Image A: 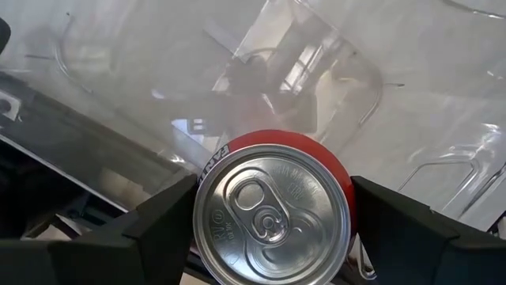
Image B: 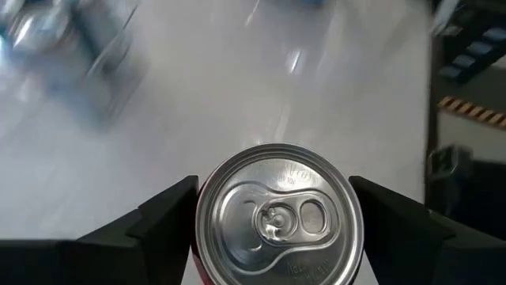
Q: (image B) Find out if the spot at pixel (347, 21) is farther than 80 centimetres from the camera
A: no
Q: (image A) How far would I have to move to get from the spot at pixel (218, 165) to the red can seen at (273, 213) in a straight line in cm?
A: The direct distance between the spot at pixel (218, 165) and the red can seen at (273, 213) works out to 2.6 centimetres.
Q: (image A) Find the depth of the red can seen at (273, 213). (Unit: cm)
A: Along the camera's viewing axis, the red can seen at (273, 213) is 9.2 centimetres out.
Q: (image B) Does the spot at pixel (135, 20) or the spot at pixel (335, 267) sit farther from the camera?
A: Between the spot at pixel (135, 20) and the spot at pixel (335, 267), the more distant from the lens is the spot at pixel (135, 20).
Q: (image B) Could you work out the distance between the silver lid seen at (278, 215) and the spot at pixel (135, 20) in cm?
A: Between the silver lid seen at (278, 215) and the spot at pixel (135, 20), the distance is 50.0 centimetres.
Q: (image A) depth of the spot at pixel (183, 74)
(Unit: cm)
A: The spot at pixel (183, 74) has a depth from the camera of 20.3 centimetres.
